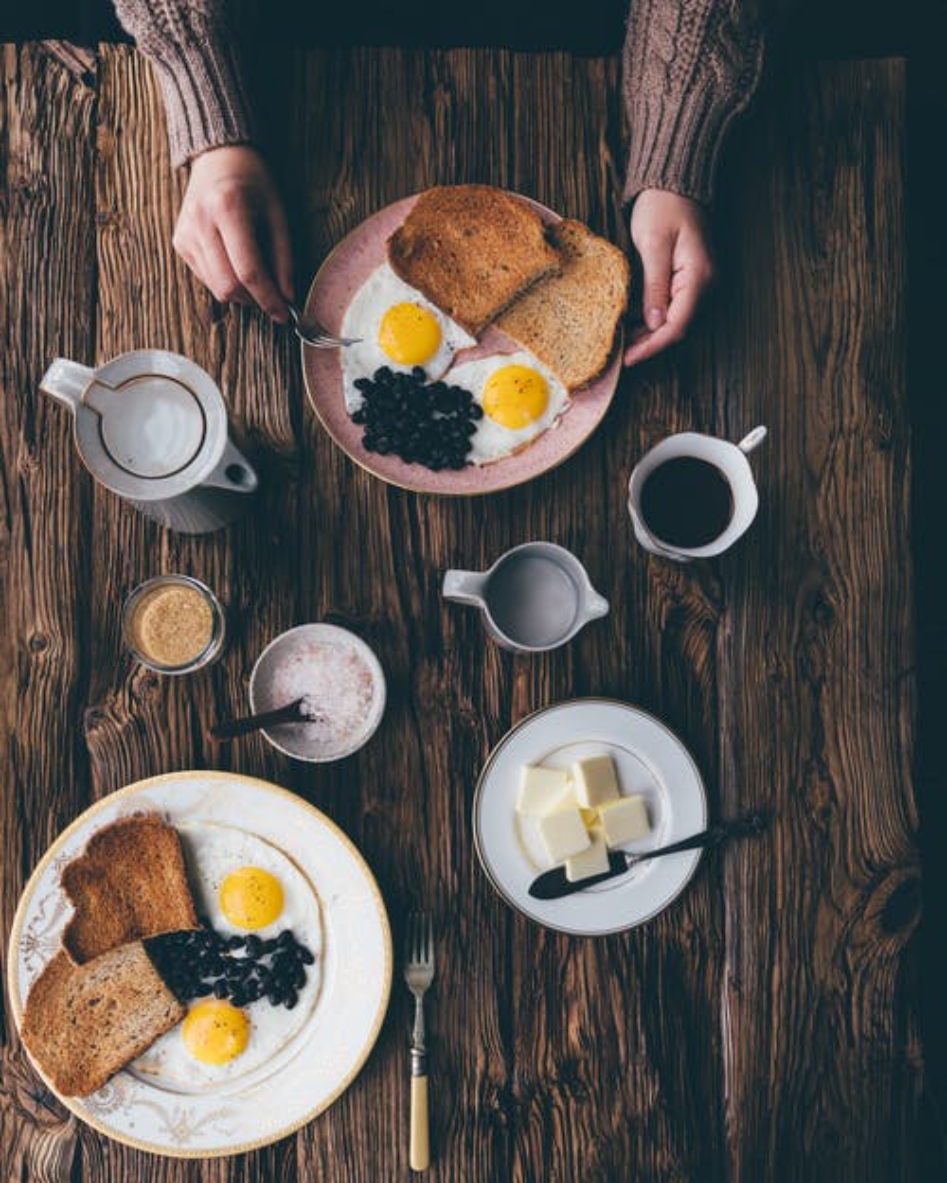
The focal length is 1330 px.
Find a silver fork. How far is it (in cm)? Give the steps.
Location: (417, 1036)
Opposite edges: (419, 913), (419, 1168)
Apparent size = 1168 - 913 = 255 px
Physical size ≈ 17.3 cm
Depth = focal length · physical size / apparent size = 1330 · 17.3 / 255 = 90.2 cm
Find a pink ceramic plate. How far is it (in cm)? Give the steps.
Location: (393, 468)
Opposite edges: (309, 290), (548, 468)
Apparent size = √((548 - 309)² + (468 - 290)²) = 298 px
Physical size ≈ 20.3 cm
Depth = focal length · physical size / apparent size = 1330 · 20.3 / 298 = 90.6 cm
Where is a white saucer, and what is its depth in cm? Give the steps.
Location: (635, 775)
Opposite edges: (546, 926), (635, 706)
Apparent size = √((635 - 546)² + (926 - 706)²) = 237 px
Physical size ≈ 16.0 cm
Depth = focal length · physical size / apparent size = 1330 · 16.0 / 237 = 89.8 cm
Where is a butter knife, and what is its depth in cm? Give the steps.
Location: (631, 860)
Opposite edges: (529, 892), (768, 818)
Apparent size = √((768 - 529)² + (892 - 818)²) = 250 px
Physical size ≈ 16.8 cm
Depth = focal length · physical size / apparent size = 1330 · 16.8 / 250 = 89.4 cm
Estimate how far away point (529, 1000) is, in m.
0.91
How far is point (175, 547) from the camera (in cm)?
92.4
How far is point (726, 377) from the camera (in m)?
0.94
